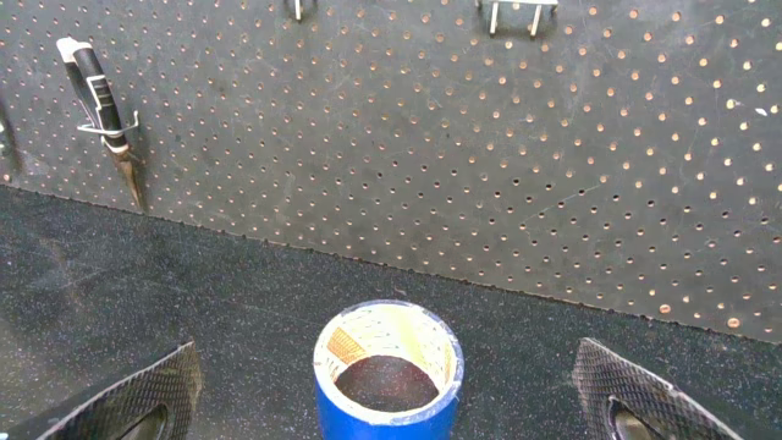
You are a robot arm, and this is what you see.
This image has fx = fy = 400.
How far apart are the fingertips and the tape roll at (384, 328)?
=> The tape roll sits 19.0 cm from the gripper's fingertips.
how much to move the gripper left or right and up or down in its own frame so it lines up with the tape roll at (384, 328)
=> To center the tape roll at (384, 328) on the tool axis, the gripper moves 0.6 cm to the left and 12.6 cm down.
